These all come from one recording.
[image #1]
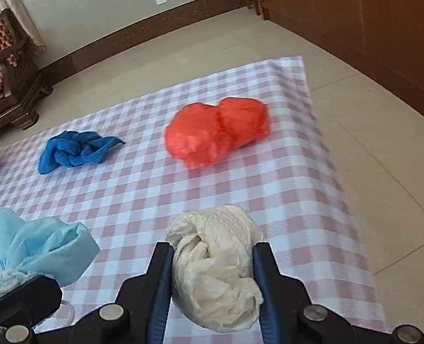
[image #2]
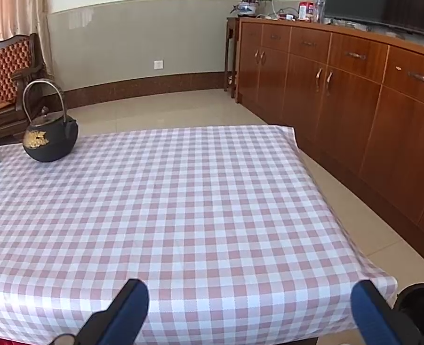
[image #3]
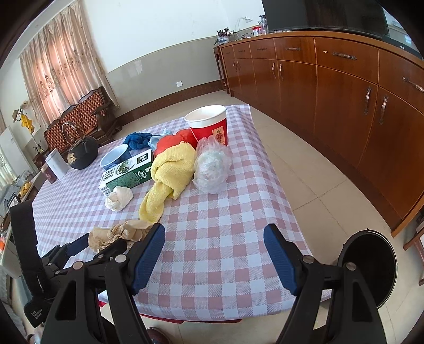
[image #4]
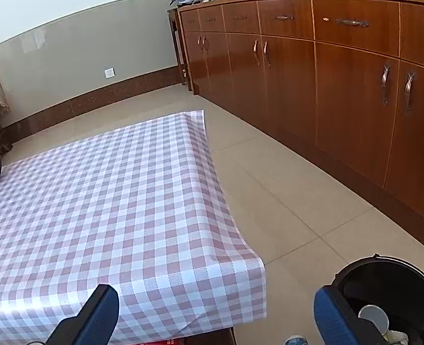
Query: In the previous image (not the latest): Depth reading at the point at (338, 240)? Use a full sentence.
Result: The scene depth at the point at (338, 240) is 50.2 cm.
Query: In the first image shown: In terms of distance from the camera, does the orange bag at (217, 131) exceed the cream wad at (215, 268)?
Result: yes
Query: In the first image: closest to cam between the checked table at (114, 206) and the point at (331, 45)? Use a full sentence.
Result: Of the checked table at (114, 206) and the point at (331, 45), the camera is closer to the checked table at (114, 206).
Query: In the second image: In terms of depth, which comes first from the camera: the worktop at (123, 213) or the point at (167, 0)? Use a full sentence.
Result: Looking at the worktop at (123, 213) and the point at (167, 0), the camera sits closer to the worktop at (123, 213).
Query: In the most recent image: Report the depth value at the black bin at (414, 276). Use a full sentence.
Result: Measured from the camera, the black bin at (414, 276) is 47.8 cm away.
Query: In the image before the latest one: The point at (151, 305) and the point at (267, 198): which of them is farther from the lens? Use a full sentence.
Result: Of the pair the point at (151, 305) and the point at (267, 198), the one farther out is the point at (267, 198).
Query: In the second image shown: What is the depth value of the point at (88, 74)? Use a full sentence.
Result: The point at (88, 74) appears at a camera distance of 249.6 cm.
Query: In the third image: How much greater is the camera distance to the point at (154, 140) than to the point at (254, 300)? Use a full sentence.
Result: How much farther the point at (154, 140) is than the point at (254, 300) from the camera: 21.7 cm.
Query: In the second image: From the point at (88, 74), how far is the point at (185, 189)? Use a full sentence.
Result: Taking depth into account, the point at (88, 74) and the point at (185, 189) are 251.7 cm apart.
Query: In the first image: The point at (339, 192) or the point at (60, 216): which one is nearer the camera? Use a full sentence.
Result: From the camera's viewpoint, the closer of the point at (339, 192) and the point at (60, 216) is the point at (339, 192).
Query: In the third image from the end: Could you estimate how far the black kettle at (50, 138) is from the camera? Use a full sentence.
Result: The camera is separated from the black kettle at (50, 138) by 57.5 cm.
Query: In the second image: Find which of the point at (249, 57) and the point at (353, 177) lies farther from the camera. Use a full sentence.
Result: As for the point at (249, 57) and the point at (353, 177), the farther away is the point at (249, 57).
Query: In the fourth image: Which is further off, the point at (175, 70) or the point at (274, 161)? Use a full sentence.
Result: Between the point at (175, 70) and the point at (274, 161), the greater distance from the camera belongs to the point at (175, 70).
